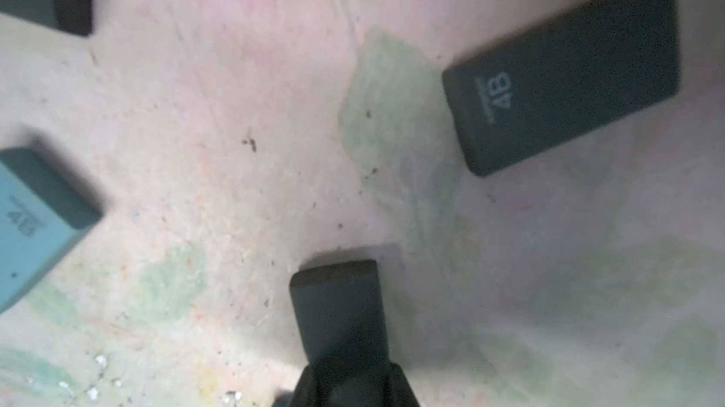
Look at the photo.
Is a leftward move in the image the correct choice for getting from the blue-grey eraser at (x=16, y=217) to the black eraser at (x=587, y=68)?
No.
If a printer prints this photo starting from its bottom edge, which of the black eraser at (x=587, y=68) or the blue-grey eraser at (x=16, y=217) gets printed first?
The blue-grey eraser.
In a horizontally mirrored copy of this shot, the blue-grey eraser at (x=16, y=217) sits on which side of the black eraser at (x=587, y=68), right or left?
Right.
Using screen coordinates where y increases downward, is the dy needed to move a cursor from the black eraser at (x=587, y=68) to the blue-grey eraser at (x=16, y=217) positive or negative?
Positive.
